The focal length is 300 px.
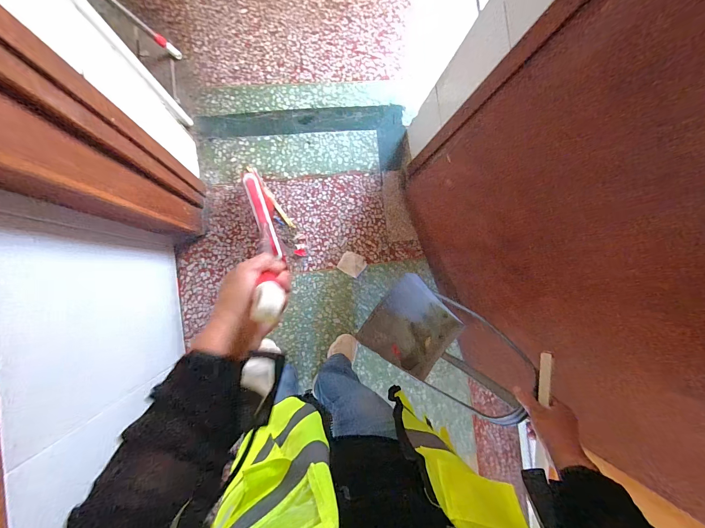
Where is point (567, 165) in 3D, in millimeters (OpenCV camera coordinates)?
(360, -164, 500)

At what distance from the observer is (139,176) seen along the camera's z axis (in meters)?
0.702

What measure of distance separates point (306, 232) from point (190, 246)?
40.5 cm

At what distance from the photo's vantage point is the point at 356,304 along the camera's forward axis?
114.7 centimetres

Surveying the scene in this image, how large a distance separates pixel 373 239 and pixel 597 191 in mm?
761

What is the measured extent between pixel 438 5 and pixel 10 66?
4.431ft

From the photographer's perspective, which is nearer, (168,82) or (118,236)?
(118,236)

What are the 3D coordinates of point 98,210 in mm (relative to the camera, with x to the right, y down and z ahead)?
(-587, -125, 693)

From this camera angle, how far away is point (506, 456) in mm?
1203

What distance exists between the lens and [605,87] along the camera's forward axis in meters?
0.411

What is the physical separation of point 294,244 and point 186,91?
0.658 metres

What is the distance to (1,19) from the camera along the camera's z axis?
366 mm

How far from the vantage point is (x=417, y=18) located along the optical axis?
1175 millimetres

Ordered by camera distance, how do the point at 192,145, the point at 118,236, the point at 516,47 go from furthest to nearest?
the point at 192,145 > the point at 118,236 > the point at 516,47

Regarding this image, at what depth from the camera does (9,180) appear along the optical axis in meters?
0.487

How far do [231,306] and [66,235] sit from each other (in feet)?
1.954

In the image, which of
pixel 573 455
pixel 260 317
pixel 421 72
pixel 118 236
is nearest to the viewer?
pixel 260 317

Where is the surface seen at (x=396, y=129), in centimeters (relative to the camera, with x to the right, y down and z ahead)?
(17.2, -52.6, 117.0)

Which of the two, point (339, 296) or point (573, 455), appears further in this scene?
point (339, 296)

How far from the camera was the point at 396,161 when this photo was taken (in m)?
1.172

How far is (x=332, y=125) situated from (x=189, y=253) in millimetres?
707

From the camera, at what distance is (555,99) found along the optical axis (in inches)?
19.53

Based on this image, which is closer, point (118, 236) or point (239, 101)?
point (118, 236)
